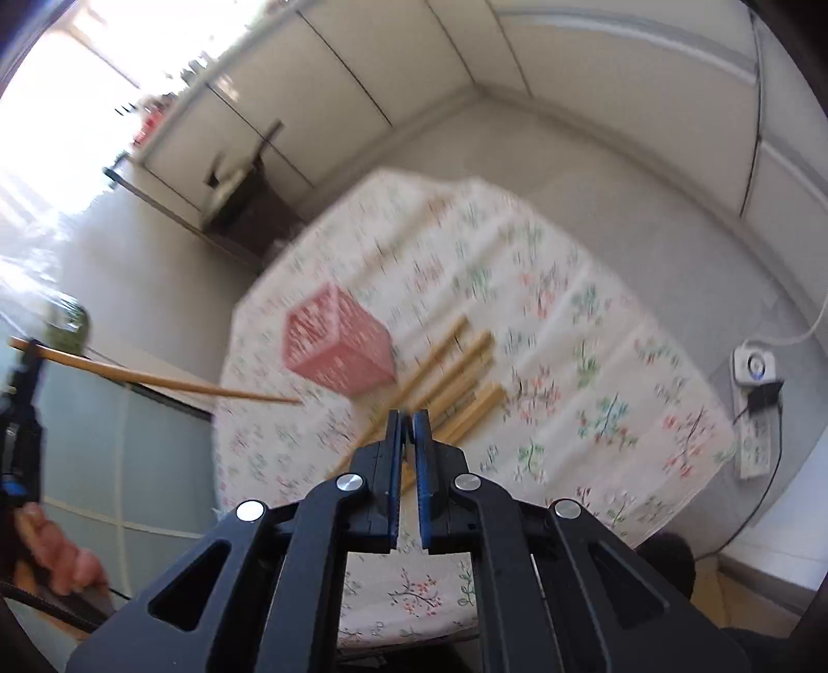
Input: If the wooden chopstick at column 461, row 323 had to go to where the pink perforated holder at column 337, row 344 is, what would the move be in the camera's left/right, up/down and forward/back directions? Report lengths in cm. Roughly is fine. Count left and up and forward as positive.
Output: [+11, -2, -7]
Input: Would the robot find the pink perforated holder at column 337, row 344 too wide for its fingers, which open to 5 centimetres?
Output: Yes
